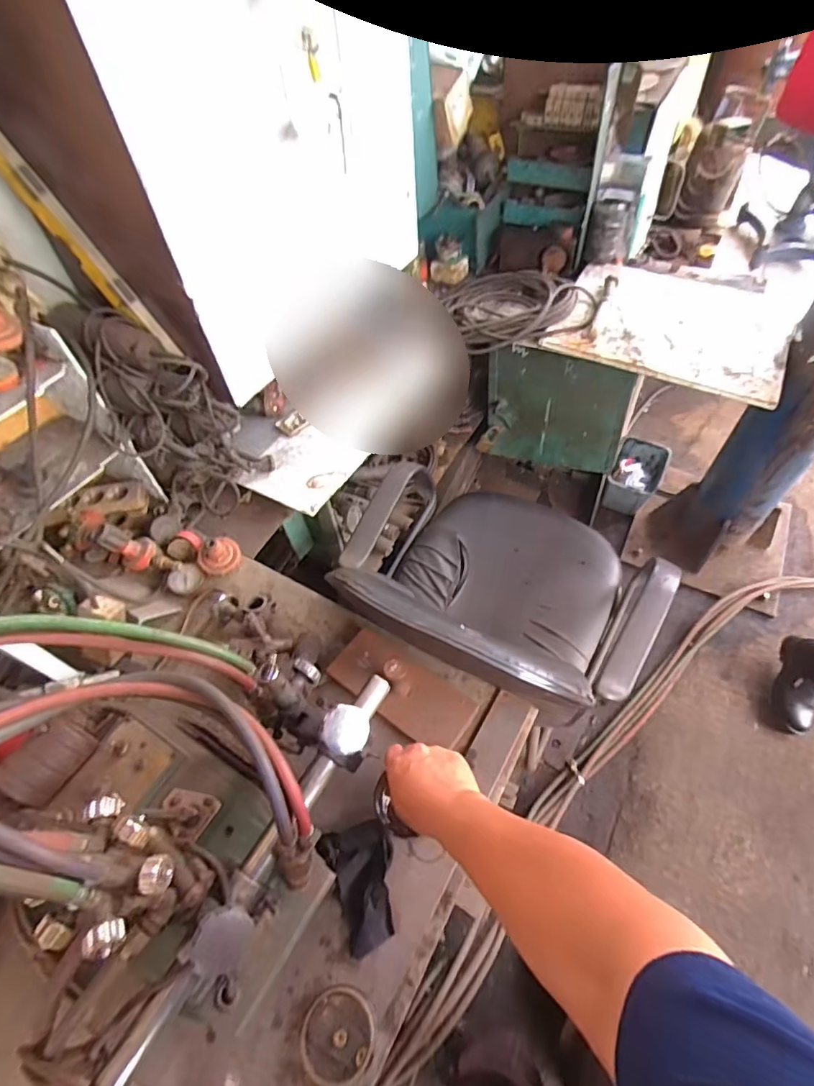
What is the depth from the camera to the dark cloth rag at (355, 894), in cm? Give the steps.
Edges: (329, 832), (368, 955)
Actual size parallel to the image plane ≈ 16.4 cm
Size in the image = √((368 − 329)² + (955 − 832)²) = 129 px
Focal length ≈ 510 px
Distance from the camera = focal length × actual size ÷ size in the image = 510 × 16.4 ÷ 129 = 64.8 cm
